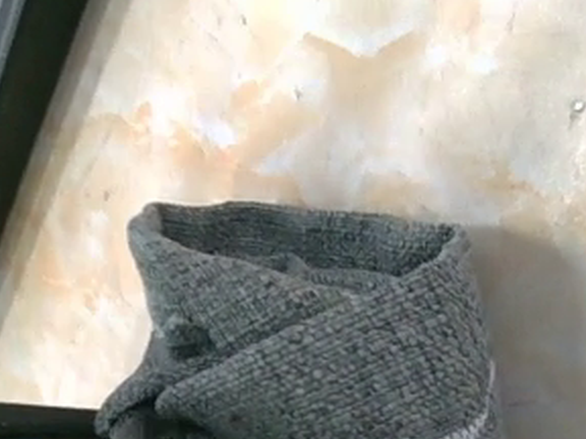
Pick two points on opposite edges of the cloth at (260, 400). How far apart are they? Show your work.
Real span: about 6.0 cm
Edges: (118, 387), (499, 423)
Span in pixels = sqrt((499 - 118)^2 + (423 - 387)^2) = 383 px
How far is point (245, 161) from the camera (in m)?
0.18
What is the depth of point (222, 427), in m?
0.13
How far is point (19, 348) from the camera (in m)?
0.28
